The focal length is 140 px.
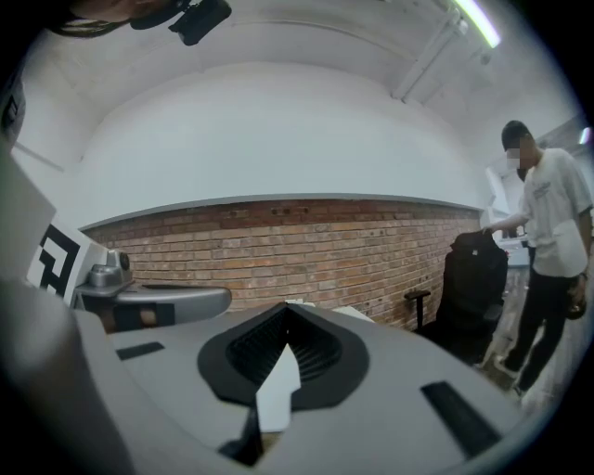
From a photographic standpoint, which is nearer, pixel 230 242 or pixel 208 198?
pixel 208 198

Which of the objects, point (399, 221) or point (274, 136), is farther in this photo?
point (399, 221)

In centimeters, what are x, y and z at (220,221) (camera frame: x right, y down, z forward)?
(-41.9, -9.2, 77.0)

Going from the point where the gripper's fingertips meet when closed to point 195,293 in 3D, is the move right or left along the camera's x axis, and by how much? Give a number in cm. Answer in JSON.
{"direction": "left", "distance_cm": 7.9}

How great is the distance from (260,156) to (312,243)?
573mm

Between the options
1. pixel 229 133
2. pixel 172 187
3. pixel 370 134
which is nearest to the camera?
pixel 172 187

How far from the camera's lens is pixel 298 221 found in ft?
2.69

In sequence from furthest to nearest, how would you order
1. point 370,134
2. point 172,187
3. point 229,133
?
point 370,134
point 229,133
point 172,187

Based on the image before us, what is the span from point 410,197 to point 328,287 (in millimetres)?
862

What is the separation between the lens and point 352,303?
793mm

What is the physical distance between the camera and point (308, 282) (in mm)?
781

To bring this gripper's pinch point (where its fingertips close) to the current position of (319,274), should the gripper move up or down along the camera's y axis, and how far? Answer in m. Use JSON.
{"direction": "down", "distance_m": 0.165}

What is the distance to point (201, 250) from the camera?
736mm

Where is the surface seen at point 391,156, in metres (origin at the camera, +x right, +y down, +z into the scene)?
(0.727, -0.591, 0.818)

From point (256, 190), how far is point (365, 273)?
0.81 m

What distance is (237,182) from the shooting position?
66.6cm

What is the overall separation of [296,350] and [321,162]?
83.7 cm

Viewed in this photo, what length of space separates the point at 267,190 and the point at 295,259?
1.322ft

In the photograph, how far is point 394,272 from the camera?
2.793 feet

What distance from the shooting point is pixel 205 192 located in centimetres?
64.2

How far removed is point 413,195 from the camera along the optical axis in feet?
2.62

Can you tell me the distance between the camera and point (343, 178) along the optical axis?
74.0 cm

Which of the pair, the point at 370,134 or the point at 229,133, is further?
the point at 370,134

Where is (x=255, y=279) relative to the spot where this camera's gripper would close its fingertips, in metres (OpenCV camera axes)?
(-0.195, 0.186, 0.645)

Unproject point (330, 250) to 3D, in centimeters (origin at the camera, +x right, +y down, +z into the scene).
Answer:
(23.3, 7.9, 81.9)

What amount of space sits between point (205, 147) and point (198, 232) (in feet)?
1.68

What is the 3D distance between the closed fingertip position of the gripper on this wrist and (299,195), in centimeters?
67.9
